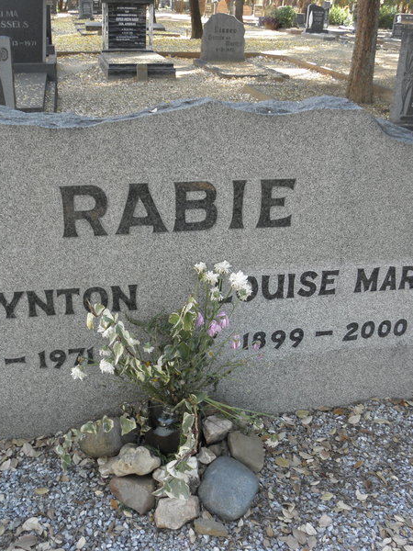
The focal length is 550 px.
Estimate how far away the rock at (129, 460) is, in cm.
151.0
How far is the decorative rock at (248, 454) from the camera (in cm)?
158.6
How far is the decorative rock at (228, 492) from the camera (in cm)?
145.6
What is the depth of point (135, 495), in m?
1.403
